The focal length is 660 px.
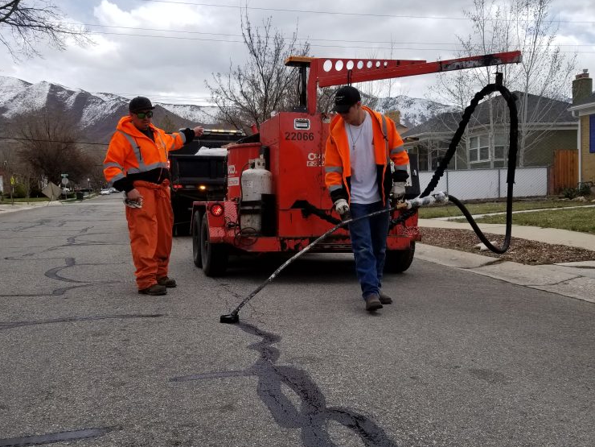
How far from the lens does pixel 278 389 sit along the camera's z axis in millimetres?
3774

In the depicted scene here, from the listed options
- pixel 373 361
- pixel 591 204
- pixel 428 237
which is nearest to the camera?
pixel 373 361

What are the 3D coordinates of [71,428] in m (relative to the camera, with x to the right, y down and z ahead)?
(-1.11, 1.01, 3.23)

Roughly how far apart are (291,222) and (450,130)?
82.3 feet

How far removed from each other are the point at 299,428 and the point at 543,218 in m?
12.3

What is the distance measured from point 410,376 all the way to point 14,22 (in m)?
22.8

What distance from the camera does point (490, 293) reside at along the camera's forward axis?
279 inches

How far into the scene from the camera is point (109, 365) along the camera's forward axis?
14.1 ft

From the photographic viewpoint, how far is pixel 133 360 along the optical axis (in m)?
4.41

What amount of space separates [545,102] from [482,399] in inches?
1075

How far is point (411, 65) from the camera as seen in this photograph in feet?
25.7

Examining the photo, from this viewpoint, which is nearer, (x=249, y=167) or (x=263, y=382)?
(x=263, y=382)

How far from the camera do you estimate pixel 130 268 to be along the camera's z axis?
9.05 m

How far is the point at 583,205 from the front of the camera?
19.0m

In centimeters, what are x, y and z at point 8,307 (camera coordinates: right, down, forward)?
(-276, 80, 631)

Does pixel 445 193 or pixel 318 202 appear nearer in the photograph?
pixel 445 193

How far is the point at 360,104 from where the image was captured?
20.3 feet

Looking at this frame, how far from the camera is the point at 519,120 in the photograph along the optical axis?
80.9ft

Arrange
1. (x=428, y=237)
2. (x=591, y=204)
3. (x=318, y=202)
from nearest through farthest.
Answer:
(x=318, y=202), (x=428, y=237), (x=591, y=204)

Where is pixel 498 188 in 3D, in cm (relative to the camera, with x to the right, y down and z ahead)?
(788, -135, 2592)

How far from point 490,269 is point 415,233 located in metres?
1.58

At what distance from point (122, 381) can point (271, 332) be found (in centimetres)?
151

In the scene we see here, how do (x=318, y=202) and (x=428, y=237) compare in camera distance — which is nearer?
(x=318, y=202)
